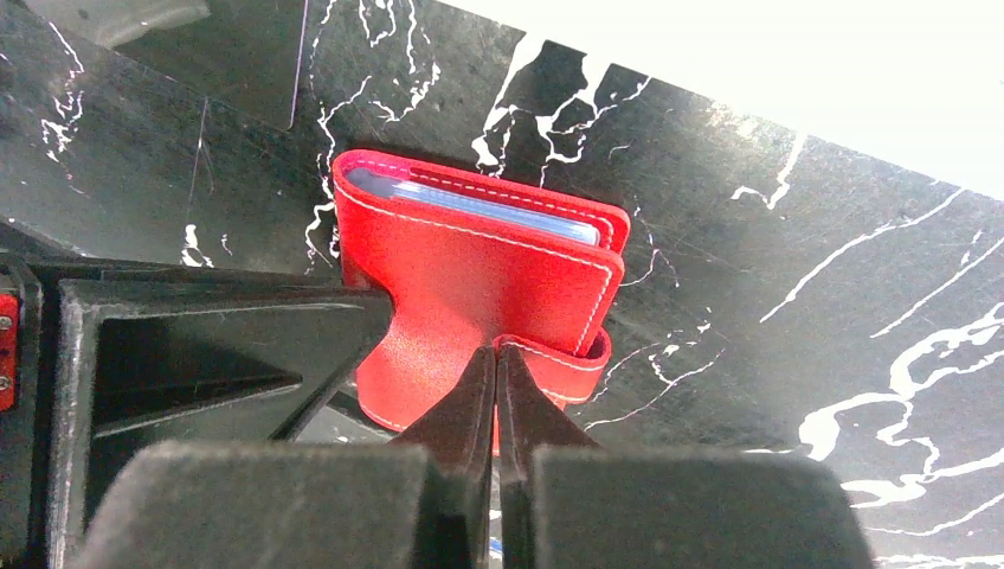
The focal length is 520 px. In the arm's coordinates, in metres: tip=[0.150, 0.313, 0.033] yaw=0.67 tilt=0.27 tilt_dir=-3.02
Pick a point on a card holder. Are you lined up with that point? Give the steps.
Card holder: at (500, 283)
Spot straight below the gripper: (502, 337)
Error right in the picture ≈ 0.000 m
Error up in the picture ≈ 0.022 m
Picture right, in the arm's axes = (cos(yaw), sin(yaw)) = (cos(0.67), sin(0.67)) = (0.784, 0.621)
Picture up, in the arm's axes = (-sin(yaw), cos(yaw)) = (-0.621, 0.784)
Move = error right × picture right + error up × picture up = 0.000 × (0.784, 0.621) + 0.022 × (-0.621, 0.784) = (-0.014, 0.017) m
New position = tip + move = (0.150, 0.313) + (-0.014, 0.017) = (0.136, 0.330) m
Length of the move = √((-0.014)² + 0.017²) = 0.022 m
Lined up (within 0.02 m)? 0.022 ≥ 0.02, so no
